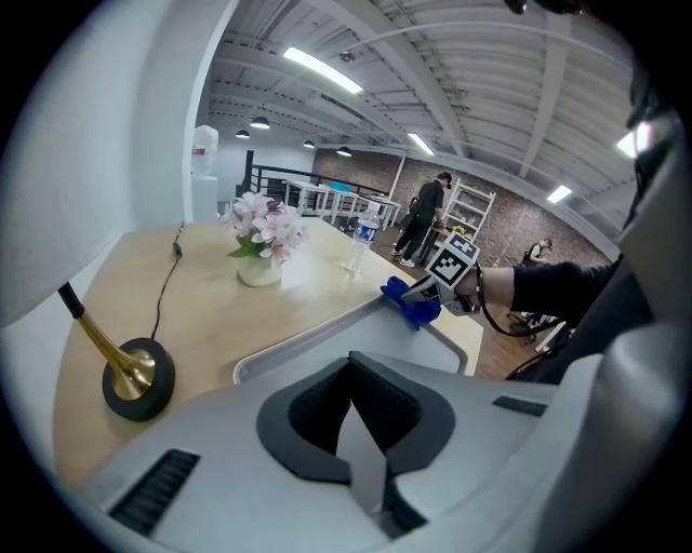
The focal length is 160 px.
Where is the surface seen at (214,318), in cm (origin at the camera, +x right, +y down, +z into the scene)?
(-25.5, 8.7, 25.6)

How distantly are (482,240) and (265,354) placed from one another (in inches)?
198.38

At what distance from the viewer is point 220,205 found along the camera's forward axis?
11.397 ft

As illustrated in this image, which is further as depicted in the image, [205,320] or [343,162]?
[343,162]

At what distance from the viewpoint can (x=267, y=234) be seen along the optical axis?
10.86 inches

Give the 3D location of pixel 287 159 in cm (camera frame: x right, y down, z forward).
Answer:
(-223.6, -420.7, 510.5)

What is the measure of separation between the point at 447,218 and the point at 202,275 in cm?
496.4

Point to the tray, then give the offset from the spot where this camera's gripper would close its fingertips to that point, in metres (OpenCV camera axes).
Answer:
[313,337], offset (-0.070, 0.063, 0.168)

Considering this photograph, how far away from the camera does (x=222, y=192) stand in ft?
12.62

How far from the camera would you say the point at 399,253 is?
9.304 feet

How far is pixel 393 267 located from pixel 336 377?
2.010ft

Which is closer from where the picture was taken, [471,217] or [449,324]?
[449,324]

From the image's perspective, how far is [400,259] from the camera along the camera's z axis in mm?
2762

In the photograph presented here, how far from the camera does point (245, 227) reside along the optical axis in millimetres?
288

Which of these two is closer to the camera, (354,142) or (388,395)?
(388,395)

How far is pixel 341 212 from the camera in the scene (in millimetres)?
3736

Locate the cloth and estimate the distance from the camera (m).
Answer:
(409,302), 0.378 m

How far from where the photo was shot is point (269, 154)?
14.868 ft

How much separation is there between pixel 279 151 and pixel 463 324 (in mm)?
6767
